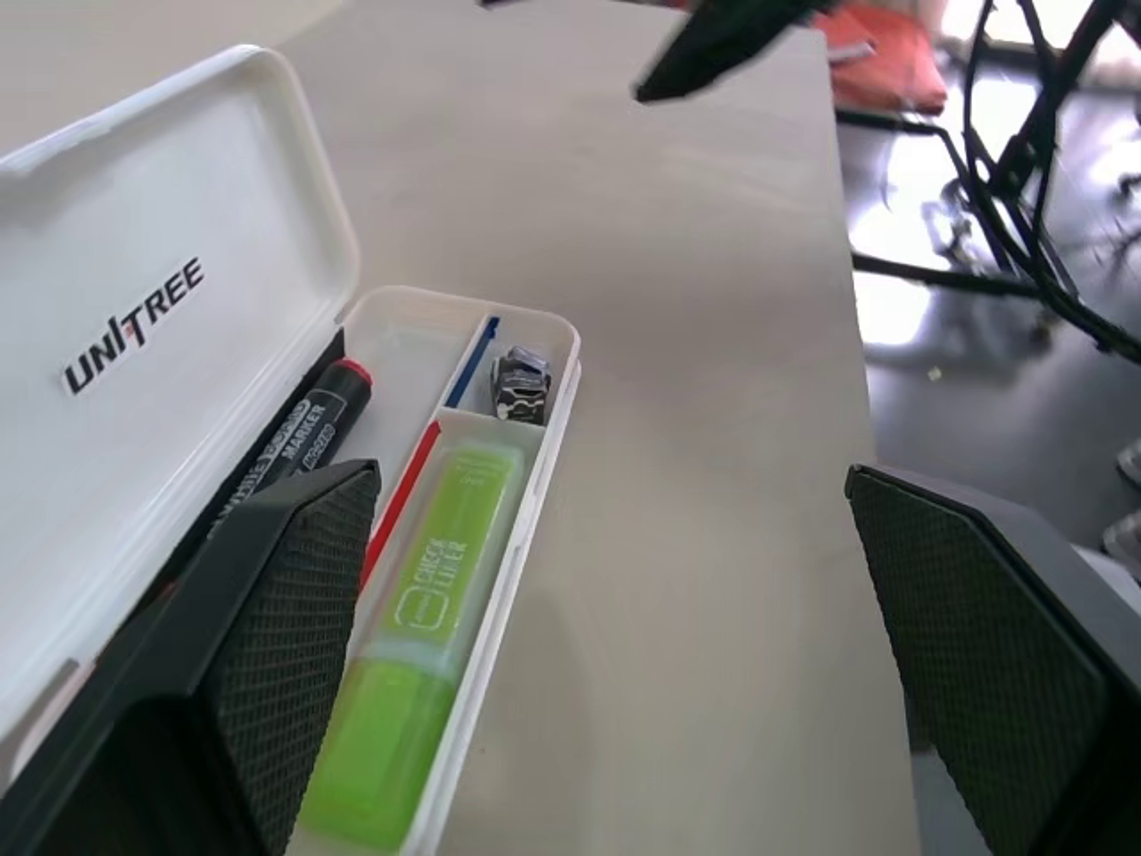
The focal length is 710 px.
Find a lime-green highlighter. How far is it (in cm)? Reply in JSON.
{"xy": [402, 682], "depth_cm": 15.5}
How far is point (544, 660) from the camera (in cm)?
18.0
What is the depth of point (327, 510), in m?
0.083
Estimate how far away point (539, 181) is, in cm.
35.8
